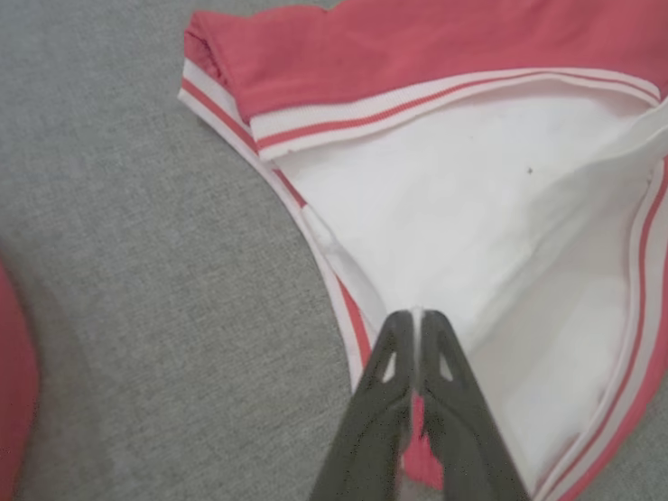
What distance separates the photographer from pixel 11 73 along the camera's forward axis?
0.193 metres

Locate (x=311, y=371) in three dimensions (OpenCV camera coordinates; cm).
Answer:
(-0.7, 3.8, 14.1)

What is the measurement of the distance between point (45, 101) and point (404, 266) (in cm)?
14.9

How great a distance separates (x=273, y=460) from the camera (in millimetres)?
131

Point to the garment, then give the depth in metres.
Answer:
(468, 32), 0.179 metres

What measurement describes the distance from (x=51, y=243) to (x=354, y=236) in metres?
0.097

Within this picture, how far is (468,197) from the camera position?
0.482ft

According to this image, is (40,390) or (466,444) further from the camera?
(40,390)

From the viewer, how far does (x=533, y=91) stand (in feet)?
0.546

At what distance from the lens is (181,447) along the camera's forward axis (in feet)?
0.432

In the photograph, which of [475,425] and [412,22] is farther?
[412,22]

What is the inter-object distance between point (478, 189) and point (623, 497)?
0.392 feet

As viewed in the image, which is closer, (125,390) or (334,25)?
(125,390)

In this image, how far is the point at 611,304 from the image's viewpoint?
142 millimetres

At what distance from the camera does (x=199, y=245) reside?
0.158 metres

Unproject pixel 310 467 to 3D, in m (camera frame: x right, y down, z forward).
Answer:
(-0.007, 0.065, 0.130)

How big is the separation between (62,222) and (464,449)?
150 millimetres

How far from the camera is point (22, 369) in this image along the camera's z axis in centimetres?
12.8
